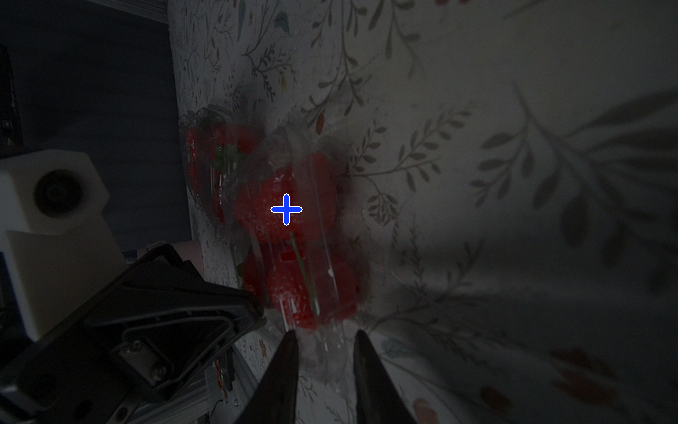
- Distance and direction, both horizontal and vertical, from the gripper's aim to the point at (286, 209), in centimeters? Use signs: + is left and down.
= [1.9, -4.0]
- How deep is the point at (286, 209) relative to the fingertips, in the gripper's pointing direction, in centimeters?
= 3.1
